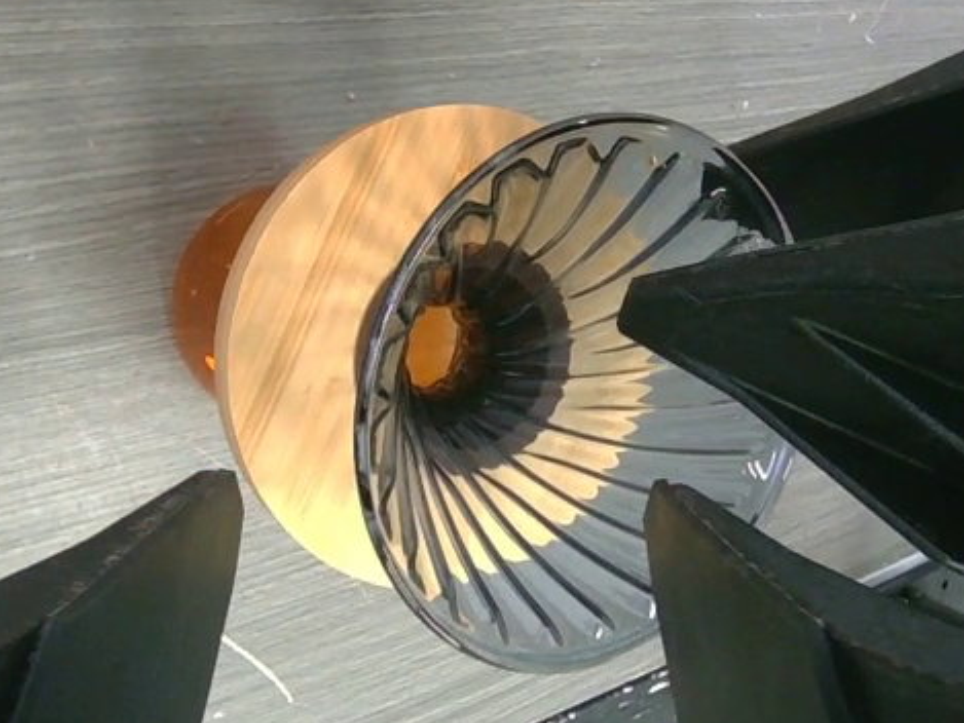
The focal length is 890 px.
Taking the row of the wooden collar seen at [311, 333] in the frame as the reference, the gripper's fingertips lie below it.
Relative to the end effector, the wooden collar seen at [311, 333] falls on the left.
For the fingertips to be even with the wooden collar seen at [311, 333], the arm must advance 0.05 meters.
